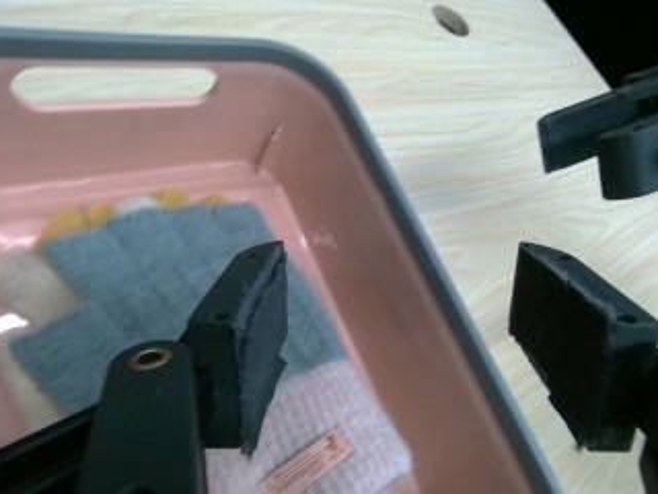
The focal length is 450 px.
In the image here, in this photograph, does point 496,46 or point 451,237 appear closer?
point 451,237

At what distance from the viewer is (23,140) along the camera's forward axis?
0.698 ft

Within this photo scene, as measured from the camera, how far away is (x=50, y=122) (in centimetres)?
21.0

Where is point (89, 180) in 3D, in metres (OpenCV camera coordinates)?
(-0.127, -0.036, 0.247)

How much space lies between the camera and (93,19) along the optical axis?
30.4 cm

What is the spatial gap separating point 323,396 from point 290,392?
0.50 inches

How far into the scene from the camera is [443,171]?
0.37m

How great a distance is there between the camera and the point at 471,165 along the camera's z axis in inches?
15.31

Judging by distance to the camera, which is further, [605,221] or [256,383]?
[605,221]

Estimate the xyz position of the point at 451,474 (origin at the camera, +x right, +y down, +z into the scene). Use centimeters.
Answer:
(6.0, 11.1, 21.2)

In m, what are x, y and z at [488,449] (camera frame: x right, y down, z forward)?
(0.070, 0.088, 0.189)

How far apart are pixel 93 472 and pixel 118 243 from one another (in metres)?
0.15

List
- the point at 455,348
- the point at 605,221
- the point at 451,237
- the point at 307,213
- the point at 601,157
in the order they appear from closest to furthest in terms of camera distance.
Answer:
the point at 601,157, the point at 455,348, the point at 307,213, the point at 451,237, the point at 605,221

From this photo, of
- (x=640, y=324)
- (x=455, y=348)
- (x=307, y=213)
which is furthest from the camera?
(x=307, y=213)

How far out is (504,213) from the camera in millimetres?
376

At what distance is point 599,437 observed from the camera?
72 millimetres

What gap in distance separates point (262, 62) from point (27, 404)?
0.595 feet

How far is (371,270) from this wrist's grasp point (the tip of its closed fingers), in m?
0.12

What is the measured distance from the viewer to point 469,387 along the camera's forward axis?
19.2cm

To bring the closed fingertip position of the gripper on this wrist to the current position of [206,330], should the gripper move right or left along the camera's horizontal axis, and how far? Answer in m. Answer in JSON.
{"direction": "left", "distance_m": 0.037}

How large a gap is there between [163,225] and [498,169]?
0.31 metres

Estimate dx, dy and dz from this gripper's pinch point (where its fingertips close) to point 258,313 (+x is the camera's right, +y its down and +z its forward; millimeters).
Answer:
(-31, 4, -32)

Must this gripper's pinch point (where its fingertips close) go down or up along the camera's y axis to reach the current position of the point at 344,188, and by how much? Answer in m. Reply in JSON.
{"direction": "up", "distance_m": 0.039}

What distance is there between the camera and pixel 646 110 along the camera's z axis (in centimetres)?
18.7

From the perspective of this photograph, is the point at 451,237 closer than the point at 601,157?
No

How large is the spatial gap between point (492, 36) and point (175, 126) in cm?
43.2

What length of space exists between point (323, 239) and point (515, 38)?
0.44 m
